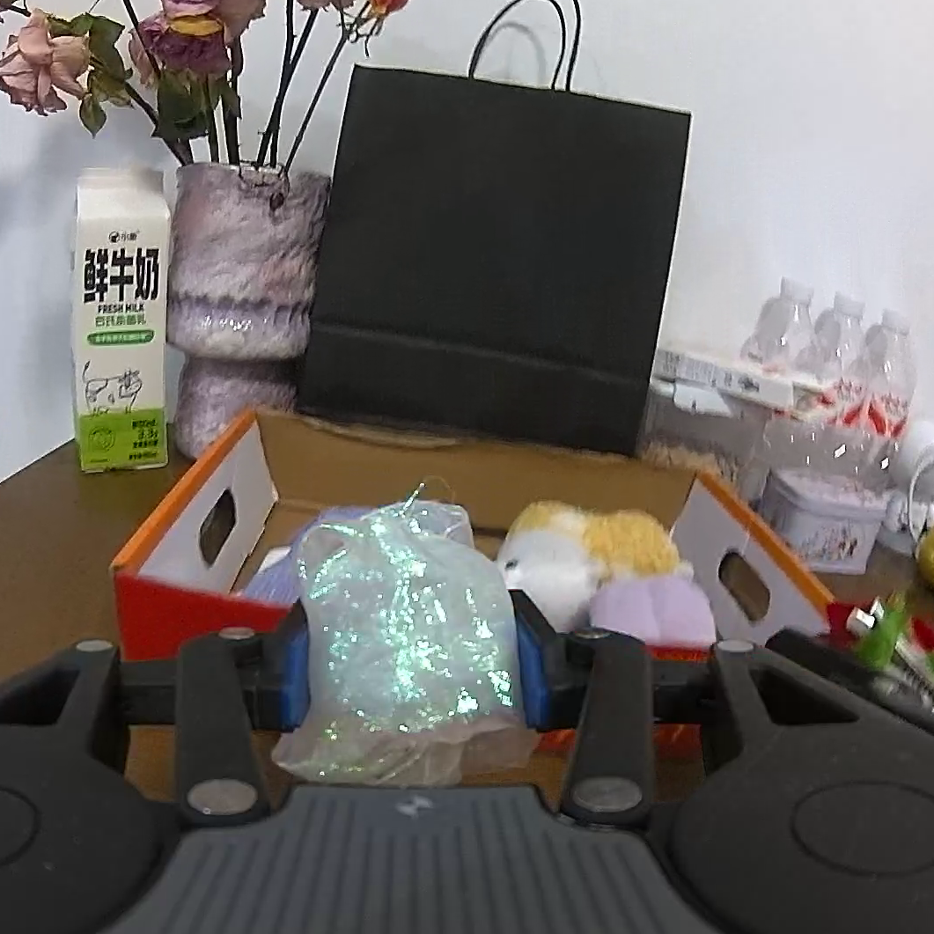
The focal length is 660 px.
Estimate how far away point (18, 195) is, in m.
0.588
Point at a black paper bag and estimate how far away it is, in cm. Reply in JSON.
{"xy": [496, 255], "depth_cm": 46.0}
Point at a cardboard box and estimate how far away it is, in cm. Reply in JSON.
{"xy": [275, 470], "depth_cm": 46.1}
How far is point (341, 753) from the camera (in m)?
0.109
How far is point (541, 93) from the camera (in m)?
0.422
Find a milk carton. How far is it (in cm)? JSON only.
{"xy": [123, 216], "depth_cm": 43.2}
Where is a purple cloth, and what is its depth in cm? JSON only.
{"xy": [657, 609], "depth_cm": 26.0}
